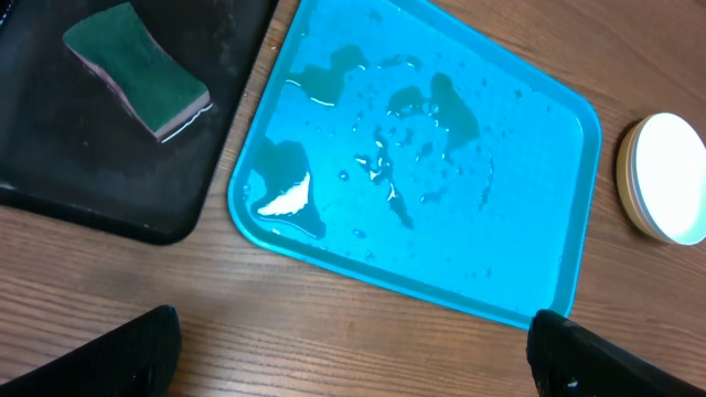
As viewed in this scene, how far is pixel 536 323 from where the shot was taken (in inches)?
3.61

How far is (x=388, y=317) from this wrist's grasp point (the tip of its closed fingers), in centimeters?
28.0

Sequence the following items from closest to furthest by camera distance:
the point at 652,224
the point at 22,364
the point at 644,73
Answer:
the point at 22,364
the point at 652,224
the point at 644,73

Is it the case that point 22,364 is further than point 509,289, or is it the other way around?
point 509,289

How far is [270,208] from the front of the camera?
32.4 cm

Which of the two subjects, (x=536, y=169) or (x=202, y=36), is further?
(x=536, y=169)

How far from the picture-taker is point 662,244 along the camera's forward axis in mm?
517

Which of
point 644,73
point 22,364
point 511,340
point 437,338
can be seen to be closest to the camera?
point 22,364

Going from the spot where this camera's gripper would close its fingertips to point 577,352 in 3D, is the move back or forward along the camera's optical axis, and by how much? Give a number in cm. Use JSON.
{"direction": "back", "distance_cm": 2.1}

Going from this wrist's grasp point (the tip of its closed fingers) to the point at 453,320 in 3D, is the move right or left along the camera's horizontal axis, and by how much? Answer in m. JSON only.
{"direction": "right", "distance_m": 0.108}

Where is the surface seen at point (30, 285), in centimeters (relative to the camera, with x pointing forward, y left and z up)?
(26.1, 23.9, -6.3)

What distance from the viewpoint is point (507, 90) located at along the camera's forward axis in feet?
1.416

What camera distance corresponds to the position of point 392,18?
1.254 ft

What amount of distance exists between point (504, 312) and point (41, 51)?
0.491 metres

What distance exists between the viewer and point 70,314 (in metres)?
0.269

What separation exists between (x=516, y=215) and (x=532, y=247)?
4.4cm

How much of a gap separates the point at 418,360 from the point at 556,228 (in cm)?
23.8

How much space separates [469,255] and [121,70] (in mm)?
363

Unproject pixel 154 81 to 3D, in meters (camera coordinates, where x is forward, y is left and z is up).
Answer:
(0.273, 0.153, 0.091)

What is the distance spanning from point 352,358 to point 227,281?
14.0 centimetres

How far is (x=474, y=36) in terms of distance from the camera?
0.407 meters

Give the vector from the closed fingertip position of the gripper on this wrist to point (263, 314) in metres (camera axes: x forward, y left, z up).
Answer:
(0.223, 0.080, -0.069)

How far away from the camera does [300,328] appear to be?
0.328 m

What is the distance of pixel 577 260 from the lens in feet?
1.422

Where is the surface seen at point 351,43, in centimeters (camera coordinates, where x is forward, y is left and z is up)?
(36.4, 0.3, 15.9)

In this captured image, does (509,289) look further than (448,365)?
Yes

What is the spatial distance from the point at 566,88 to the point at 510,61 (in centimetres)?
9.0
